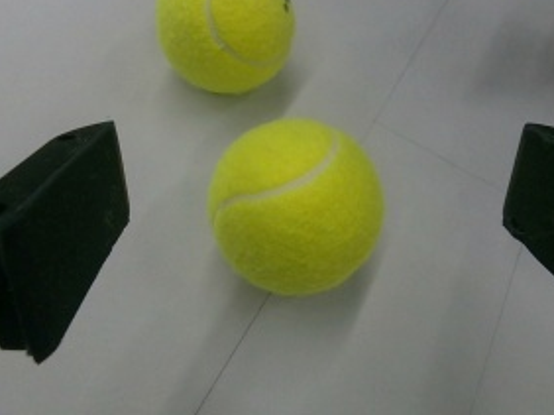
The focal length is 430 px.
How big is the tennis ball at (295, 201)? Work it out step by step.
Physical span ≈ 6.1 cm
Edges: (295, 120), (295, 294)
Span in the image = 294 - 120 = 174 px
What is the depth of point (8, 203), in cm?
6.4
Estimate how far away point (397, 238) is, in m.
0.201
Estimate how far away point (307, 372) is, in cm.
16.8
